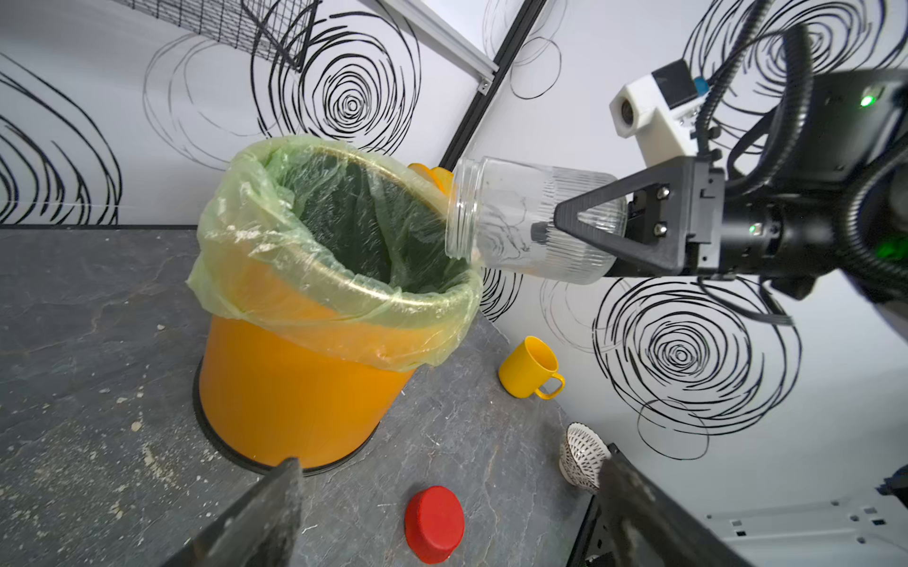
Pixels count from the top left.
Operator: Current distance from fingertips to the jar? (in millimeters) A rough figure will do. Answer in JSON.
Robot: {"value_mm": 168}
